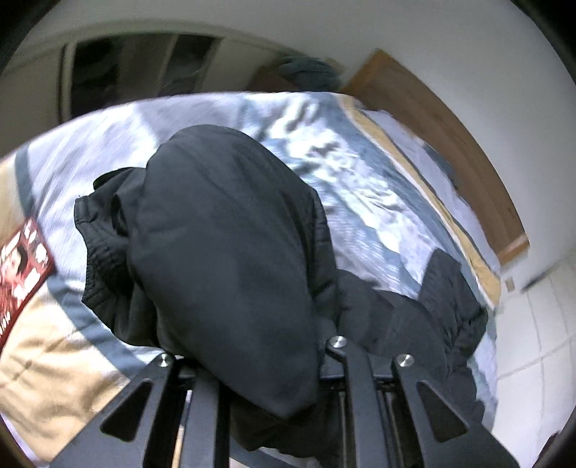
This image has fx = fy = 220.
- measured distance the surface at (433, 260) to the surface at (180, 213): 52 cm.
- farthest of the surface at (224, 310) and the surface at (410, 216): The surface at (410, 216).
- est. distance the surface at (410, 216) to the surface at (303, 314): 68 cm.
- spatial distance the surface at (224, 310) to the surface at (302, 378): 3 cm.
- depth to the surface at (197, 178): 7 cm.
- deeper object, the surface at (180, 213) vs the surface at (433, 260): The surface at (433, 260).
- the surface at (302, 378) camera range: 6 cm.
